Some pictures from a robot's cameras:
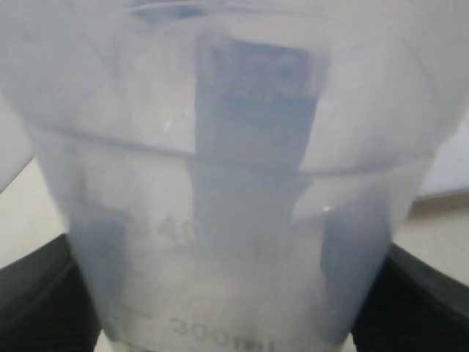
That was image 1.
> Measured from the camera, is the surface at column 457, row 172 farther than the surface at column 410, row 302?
Yep
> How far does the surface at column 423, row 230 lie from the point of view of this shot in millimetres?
162
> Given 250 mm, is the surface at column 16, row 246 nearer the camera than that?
Nope
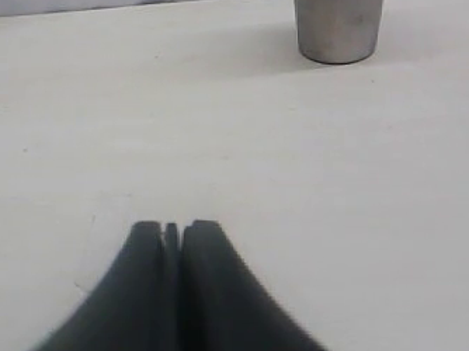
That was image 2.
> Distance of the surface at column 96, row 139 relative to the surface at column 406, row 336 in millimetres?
255
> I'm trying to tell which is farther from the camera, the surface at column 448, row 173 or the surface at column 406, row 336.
surface at column 448, row 173
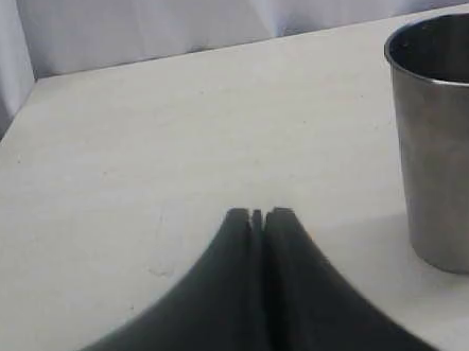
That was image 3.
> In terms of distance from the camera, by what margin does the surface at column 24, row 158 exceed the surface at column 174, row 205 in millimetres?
113
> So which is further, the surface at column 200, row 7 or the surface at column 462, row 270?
surface at column 200, row 7
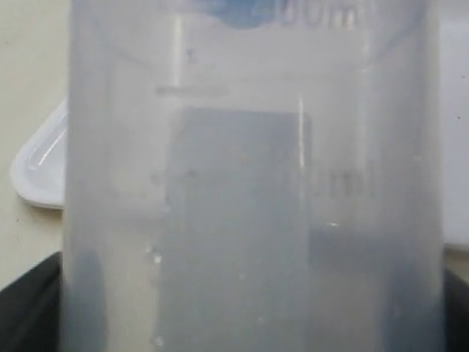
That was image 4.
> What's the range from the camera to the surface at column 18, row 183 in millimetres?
254
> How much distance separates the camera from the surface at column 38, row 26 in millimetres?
395
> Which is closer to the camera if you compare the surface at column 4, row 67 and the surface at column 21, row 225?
surface at column 21, row 225
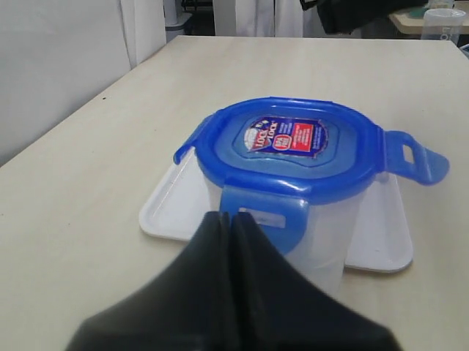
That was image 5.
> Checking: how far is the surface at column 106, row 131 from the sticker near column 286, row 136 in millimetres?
435
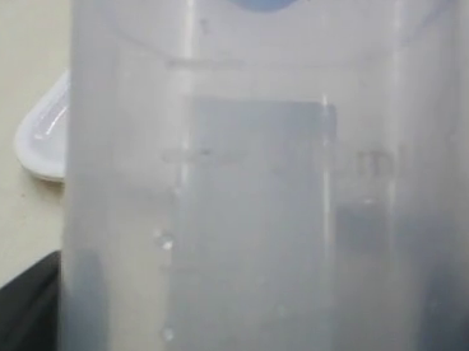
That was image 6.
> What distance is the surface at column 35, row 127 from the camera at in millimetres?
268
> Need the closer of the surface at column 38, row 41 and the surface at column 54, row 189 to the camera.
surface at column 54, row 189
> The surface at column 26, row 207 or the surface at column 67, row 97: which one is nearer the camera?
surface at column 26, row 207
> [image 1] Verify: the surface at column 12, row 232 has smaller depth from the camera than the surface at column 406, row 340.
Nope
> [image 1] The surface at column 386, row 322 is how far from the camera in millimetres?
89
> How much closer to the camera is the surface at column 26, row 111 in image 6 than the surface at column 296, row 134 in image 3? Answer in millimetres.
194
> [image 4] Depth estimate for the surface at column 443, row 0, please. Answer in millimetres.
324
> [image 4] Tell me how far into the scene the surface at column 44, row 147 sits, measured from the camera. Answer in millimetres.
272
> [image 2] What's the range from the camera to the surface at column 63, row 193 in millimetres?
446
